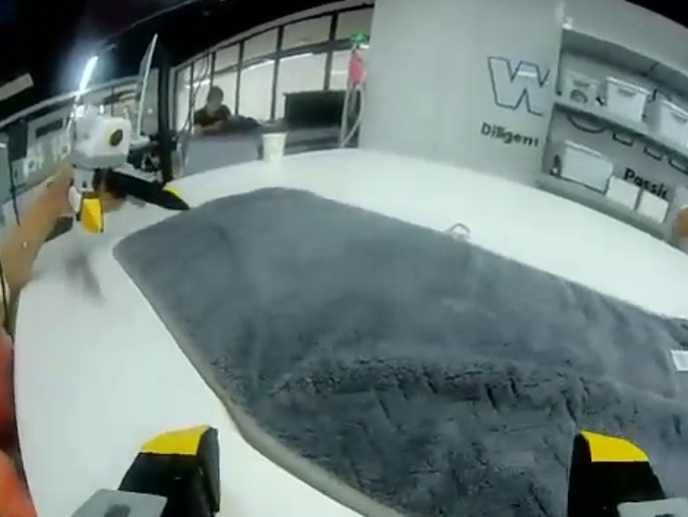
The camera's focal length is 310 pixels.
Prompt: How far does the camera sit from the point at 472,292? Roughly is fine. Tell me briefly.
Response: About 0.3 m from the camera.

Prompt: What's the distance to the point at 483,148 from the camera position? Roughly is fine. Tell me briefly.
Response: It's 2.4 m away.

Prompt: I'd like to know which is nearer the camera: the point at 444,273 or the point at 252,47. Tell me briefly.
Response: Going with the point at 444,273.

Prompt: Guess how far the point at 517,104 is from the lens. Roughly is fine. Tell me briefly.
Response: Around 2.1 m.

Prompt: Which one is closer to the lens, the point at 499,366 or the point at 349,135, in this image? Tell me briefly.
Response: The point at 499,366 sits closer.

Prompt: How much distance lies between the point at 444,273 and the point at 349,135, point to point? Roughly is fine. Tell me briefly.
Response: About 2.8 m apart.

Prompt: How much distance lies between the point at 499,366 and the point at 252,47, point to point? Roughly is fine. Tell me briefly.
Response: Best guess: 5.6 m.

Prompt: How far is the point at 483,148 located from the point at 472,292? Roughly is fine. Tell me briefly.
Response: 2.6 m

